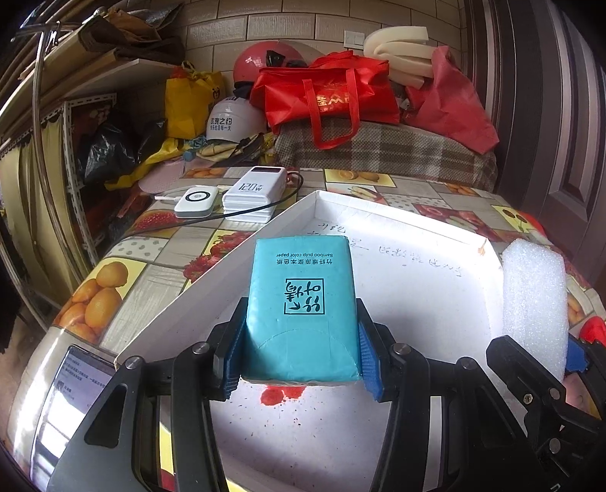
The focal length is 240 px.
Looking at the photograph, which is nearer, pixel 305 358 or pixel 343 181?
pixel 305 358

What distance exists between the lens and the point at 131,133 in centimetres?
62.4

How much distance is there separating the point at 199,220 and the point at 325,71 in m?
0.521

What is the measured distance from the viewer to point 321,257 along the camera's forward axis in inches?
4.41

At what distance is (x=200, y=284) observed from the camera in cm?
15.9

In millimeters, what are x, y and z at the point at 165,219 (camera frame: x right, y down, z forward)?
(-204, -40, 308)

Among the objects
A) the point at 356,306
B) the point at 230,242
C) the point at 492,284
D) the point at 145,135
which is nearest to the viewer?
the point at 356,306

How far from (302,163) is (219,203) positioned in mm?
367

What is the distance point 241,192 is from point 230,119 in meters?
0.487

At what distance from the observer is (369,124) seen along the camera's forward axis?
0.570 metres

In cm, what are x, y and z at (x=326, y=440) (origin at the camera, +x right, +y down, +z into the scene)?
(1.5, 11.4, 10.3)

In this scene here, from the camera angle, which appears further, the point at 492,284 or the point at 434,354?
the point at 492,284

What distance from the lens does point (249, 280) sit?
209 millimetres

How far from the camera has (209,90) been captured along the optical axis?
0.621 metres

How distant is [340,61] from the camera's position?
1.685 feet

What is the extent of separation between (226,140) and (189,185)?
1.074 ft

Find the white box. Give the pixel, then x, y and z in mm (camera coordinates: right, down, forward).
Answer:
[398,224], at (122, -28, 282)

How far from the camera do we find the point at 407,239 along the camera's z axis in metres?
0.280

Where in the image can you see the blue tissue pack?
(301, 300)
